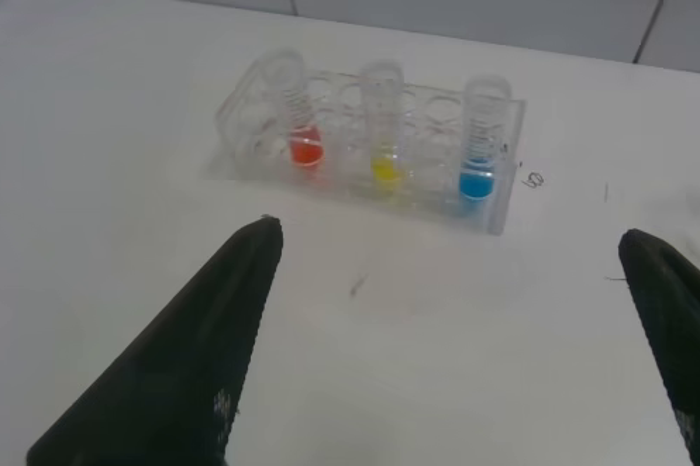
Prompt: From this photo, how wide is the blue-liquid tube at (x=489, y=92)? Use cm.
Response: 2.7 cm, roughly.

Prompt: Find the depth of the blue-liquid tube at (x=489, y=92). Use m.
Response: Around 0.294 m.

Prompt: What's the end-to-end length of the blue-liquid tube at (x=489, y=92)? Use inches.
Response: Roughly 3.6 in.

